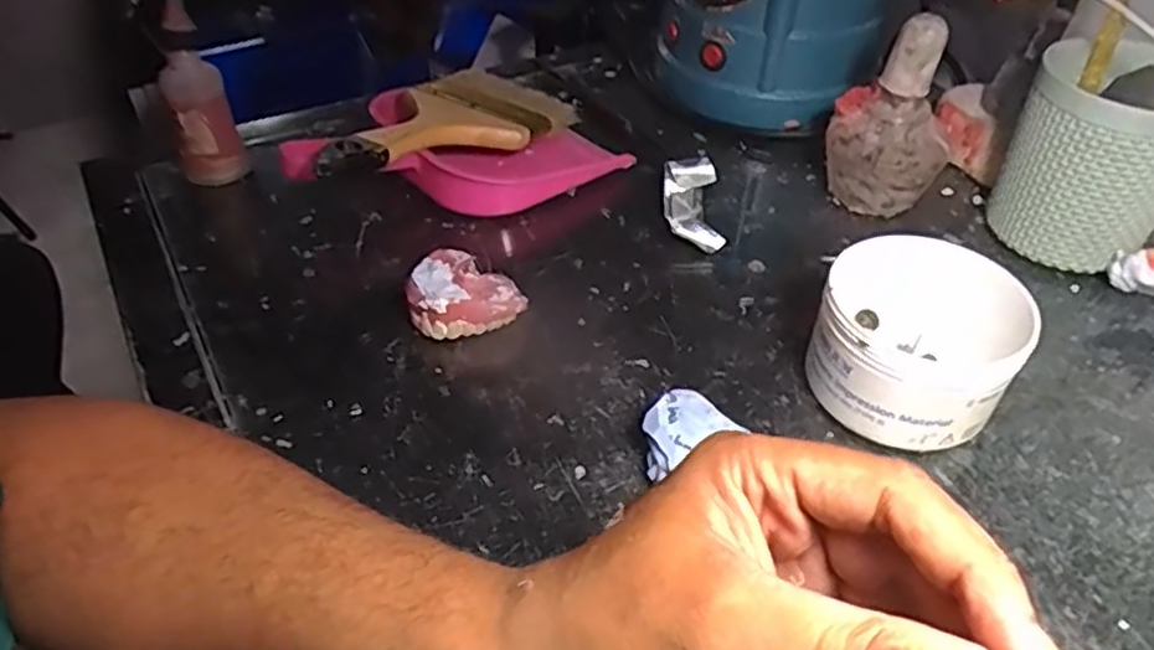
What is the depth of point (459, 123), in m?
0.504
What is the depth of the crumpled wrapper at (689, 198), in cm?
50.0
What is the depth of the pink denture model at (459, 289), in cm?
43.9
